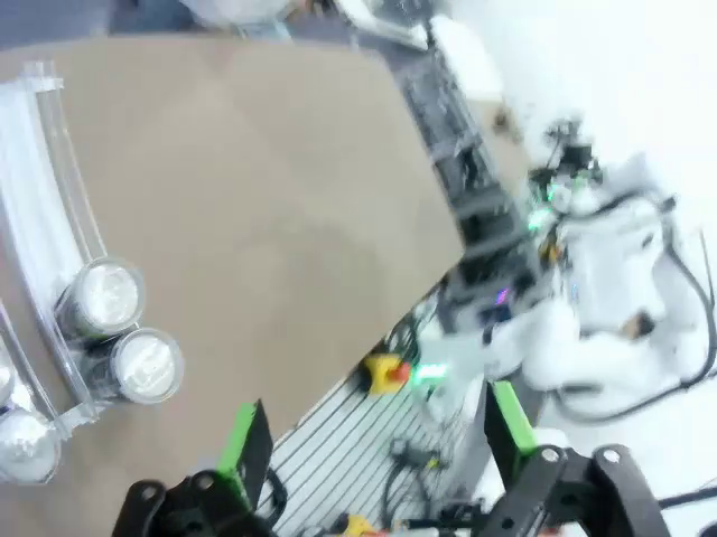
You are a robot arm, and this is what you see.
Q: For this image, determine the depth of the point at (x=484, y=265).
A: about 3114 millimeters
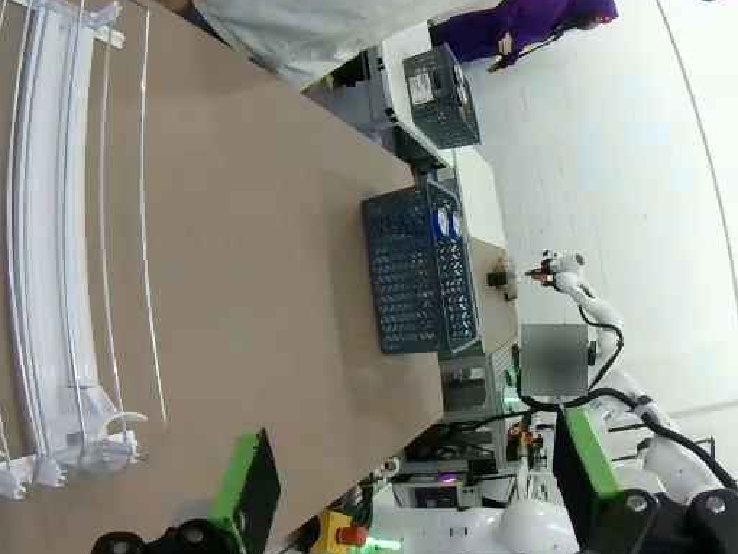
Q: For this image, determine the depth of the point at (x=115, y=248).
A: about 410 millimeters
